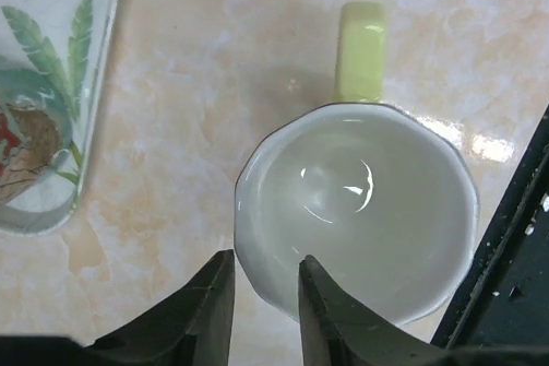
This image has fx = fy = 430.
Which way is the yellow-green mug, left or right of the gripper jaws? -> right
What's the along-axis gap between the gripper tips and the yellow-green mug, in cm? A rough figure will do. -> 4cm
